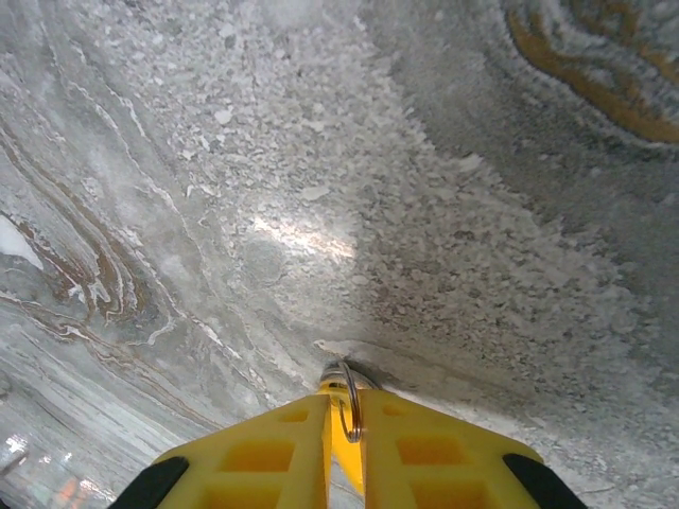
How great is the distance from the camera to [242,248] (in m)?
0.10

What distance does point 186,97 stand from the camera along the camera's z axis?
0.266 ft

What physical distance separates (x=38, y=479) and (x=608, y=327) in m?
0.34

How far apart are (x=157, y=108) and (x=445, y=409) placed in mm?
92

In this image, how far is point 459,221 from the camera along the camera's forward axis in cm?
7.2

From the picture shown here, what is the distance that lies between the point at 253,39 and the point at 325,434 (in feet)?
0.24

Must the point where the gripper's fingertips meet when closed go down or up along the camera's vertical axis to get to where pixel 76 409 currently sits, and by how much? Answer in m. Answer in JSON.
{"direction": "down", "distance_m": 0.035}

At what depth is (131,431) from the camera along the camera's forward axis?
0.17 m

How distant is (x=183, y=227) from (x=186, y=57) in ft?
0.13

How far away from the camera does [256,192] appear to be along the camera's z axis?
8.6 cm

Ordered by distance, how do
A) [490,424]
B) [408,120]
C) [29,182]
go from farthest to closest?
1. [29,182]
2. [490,424]
3. [408,120]

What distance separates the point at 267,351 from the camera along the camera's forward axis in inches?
4.36

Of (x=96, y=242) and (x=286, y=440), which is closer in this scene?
(x=286, y=440)

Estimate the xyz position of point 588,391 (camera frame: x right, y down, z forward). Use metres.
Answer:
(0.048, 0.026, 0.079)

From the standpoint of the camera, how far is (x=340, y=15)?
2.48 inches

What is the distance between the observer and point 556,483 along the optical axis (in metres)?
0.06

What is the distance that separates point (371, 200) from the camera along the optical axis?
77 millimetres

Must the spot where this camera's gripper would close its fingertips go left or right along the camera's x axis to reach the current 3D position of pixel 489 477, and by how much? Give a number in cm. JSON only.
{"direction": "right", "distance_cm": 2.0}

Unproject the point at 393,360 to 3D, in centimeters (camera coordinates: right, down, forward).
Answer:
(1.2, 2.4, 9.5)

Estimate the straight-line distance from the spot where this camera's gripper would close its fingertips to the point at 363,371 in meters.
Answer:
0.01

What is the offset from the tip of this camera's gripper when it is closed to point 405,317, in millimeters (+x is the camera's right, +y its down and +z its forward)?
(13, -22, -6)

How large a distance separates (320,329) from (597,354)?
5.7cm

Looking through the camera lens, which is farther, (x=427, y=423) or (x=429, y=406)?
(x=429, y=406)

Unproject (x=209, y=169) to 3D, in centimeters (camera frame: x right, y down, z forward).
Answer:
(-2.8, -1.8, 8.8)

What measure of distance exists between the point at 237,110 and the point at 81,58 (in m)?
0.04

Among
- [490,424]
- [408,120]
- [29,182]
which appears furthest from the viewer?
[29,182]

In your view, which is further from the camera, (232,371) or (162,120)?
(232,371)
